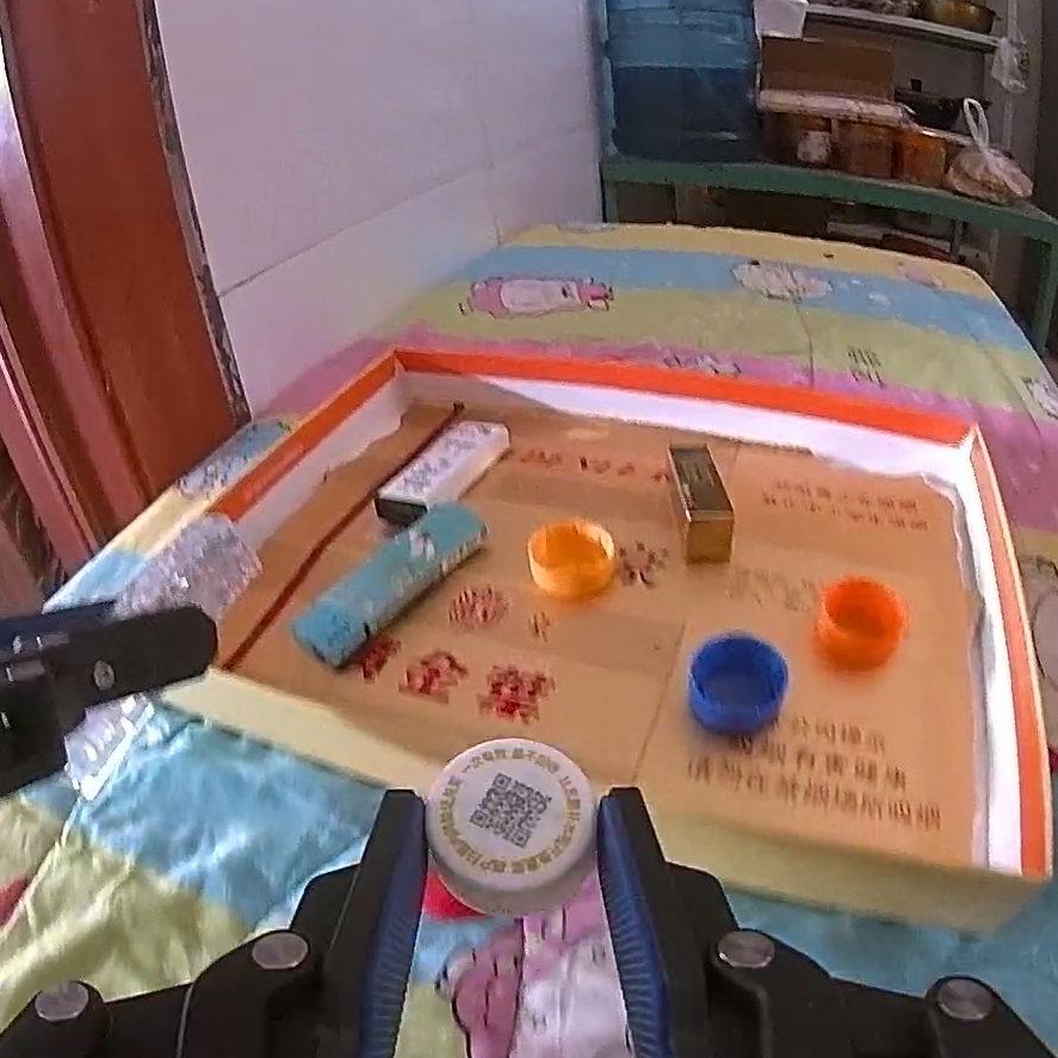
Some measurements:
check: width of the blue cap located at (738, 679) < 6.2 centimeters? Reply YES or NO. YES
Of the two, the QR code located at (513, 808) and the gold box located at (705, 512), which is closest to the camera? the QR code
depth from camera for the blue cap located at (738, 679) approx. 22.1 centimeters
